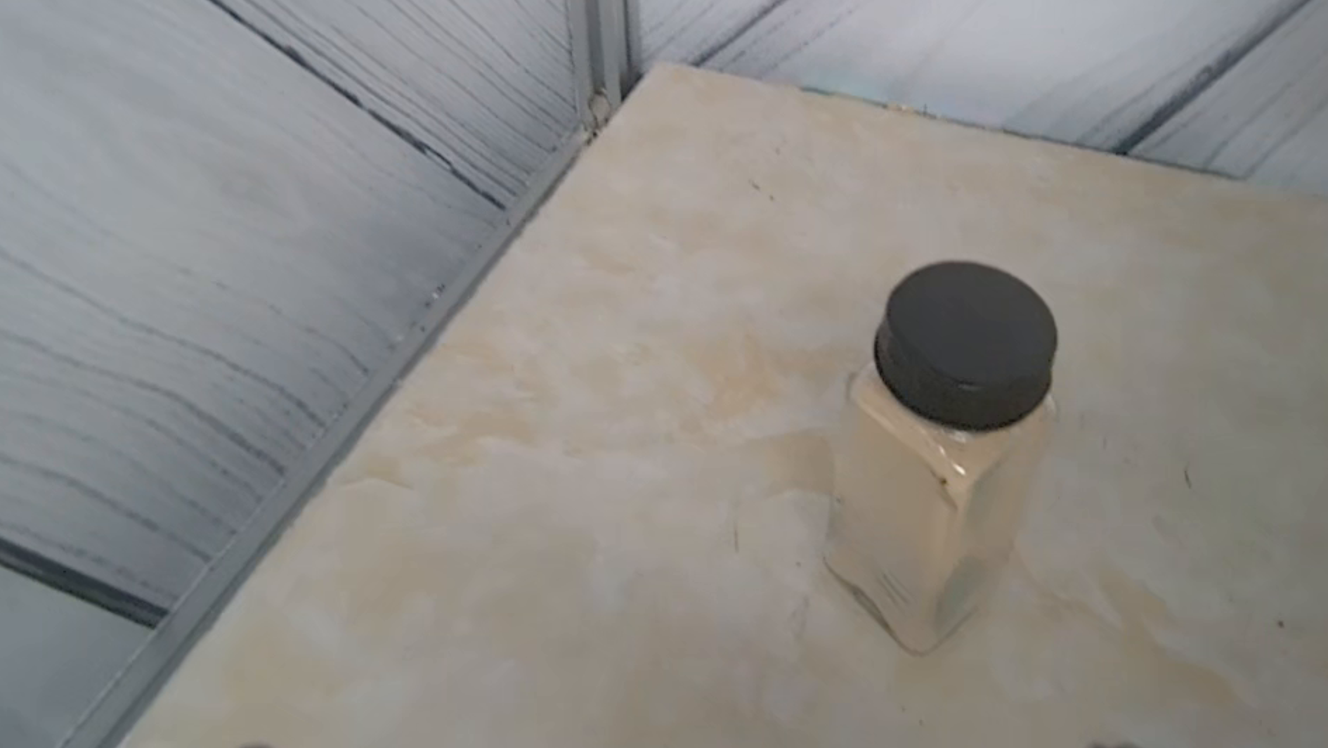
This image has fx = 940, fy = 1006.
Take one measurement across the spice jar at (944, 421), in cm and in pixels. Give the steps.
Physical span ≈ 9.9 cm
Edges: (881, 620), (994, 268)
Span in pixels = √((994 − 881)² + (620 − 268)²) = 370 px
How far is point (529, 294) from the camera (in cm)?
38.2
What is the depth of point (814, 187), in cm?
42.6
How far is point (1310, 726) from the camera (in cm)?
25.6
